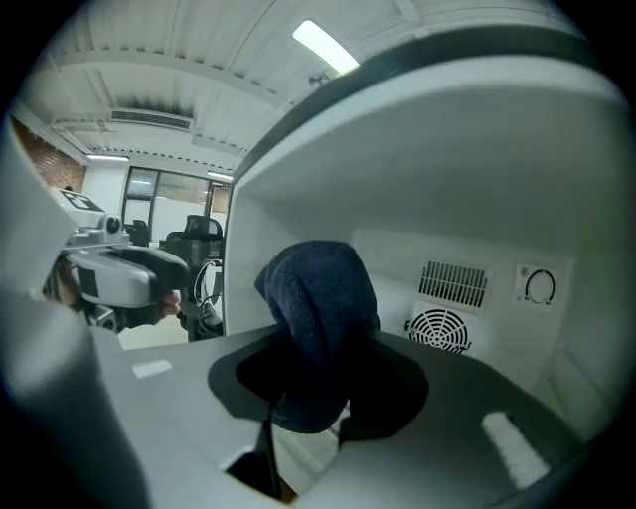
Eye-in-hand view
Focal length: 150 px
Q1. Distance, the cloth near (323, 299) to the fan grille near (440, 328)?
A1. approx. 18.9 cm

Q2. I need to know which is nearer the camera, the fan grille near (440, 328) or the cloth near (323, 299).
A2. the cloth

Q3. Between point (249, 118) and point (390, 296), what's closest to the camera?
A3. point (390, 296)

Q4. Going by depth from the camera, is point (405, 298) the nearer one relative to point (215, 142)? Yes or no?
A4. yes

